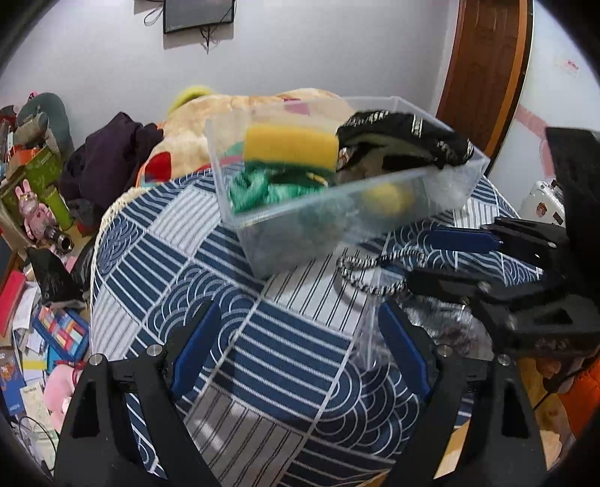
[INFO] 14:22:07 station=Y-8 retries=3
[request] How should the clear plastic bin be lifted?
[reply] Hold opposite sides and keep it level
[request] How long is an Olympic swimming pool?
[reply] 50 metres
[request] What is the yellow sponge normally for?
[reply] Scrubbing and cleaning
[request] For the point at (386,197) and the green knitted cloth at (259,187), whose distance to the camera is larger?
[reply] point at (386,197)
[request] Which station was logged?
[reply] The log shows station Y-8.
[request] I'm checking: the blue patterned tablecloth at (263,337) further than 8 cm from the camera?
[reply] Yes.
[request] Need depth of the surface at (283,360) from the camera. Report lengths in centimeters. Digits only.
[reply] 13.8
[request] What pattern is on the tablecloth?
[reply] It has blue and white patches of stripes and curved, wave-like arcs.
